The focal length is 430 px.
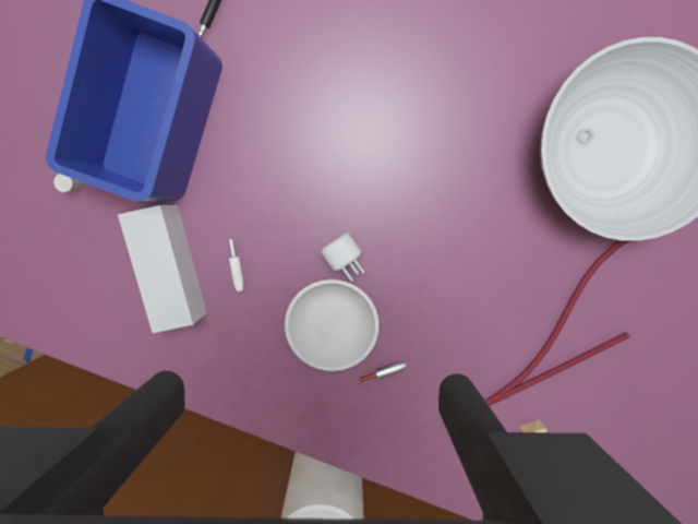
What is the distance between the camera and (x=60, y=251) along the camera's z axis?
410mm

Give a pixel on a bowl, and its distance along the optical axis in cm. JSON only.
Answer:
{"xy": [332, 325], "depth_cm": 41.5}

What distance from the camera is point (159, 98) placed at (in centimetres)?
38.6

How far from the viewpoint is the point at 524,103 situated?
388mm

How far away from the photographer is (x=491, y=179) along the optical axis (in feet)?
1.30

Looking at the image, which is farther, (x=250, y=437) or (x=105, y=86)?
(x=250, y=437)

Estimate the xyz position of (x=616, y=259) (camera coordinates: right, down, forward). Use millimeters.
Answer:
(255, -3, 408)

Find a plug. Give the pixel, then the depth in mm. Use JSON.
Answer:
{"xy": [236, 268], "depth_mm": 402}

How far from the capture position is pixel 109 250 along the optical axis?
409mm

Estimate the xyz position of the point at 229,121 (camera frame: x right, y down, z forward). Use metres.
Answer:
(-0.109, -0.128, 0.391)

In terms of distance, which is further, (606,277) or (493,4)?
(606,277)

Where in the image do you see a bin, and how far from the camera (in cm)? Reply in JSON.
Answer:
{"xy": [133, 102], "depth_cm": 38.6}

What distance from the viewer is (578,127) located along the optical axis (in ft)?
1.27

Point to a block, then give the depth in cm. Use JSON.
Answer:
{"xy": [164, 266], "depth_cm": 37.3}

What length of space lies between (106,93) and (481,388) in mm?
437

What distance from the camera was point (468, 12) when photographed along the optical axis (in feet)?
1.24

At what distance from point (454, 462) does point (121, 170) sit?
432 millimetres

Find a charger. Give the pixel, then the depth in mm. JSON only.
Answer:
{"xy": [343, 253], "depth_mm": 382}

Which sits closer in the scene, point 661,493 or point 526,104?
point 526,104

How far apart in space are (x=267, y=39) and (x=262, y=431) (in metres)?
0.37

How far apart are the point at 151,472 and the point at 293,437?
45.1 cm

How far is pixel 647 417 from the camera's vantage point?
0.43 metres
